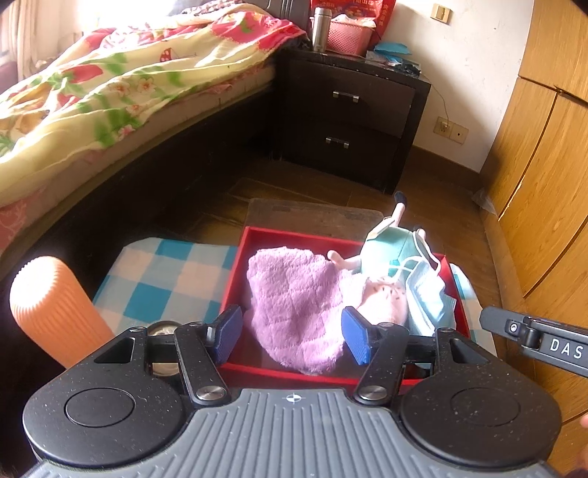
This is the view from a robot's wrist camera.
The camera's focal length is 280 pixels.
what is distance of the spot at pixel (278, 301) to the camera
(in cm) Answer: 24.8 cm
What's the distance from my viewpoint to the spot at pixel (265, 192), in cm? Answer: 97.1 cm
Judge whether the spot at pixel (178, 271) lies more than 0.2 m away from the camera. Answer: Yep
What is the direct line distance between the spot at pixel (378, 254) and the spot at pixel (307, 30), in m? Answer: 1.048 m
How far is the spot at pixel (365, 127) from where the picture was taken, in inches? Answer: 35.3 in
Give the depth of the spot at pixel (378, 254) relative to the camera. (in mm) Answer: 273 mm
